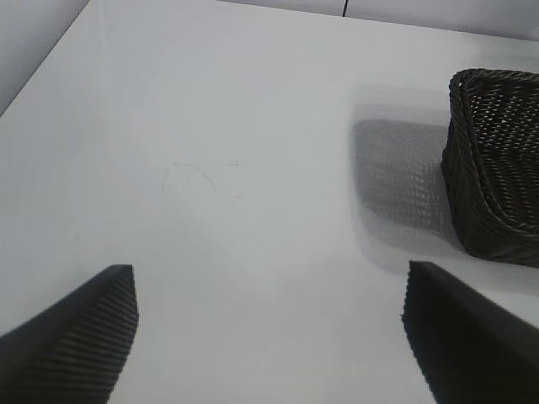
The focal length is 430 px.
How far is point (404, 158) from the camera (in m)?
0.483
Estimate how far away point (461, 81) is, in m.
0.440
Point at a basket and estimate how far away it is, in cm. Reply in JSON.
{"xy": [497, 161], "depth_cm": 48.7}
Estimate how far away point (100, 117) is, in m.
0.478
